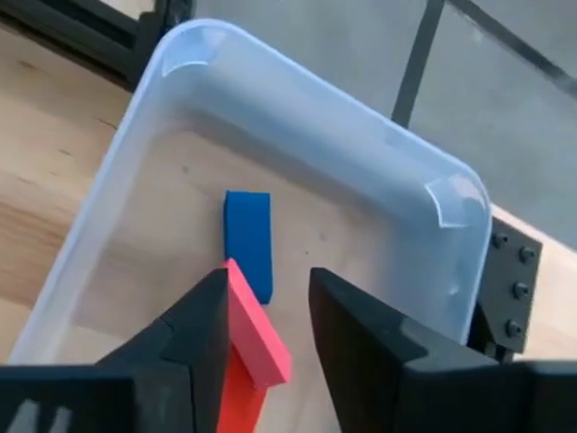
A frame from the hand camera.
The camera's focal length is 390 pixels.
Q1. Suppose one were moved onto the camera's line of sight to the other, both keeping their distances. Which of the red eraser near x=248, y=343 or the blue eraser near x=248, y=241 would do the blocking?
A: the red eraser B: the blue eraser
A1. A: the red eraser

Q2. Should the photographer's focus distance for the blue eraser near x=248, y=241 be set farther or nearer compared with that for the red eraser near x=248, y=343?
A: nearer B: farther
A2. B: farther

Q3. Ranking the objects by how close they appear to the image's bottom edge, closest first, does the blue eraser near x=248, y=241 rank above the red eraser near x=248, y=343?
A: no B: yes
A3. A: no

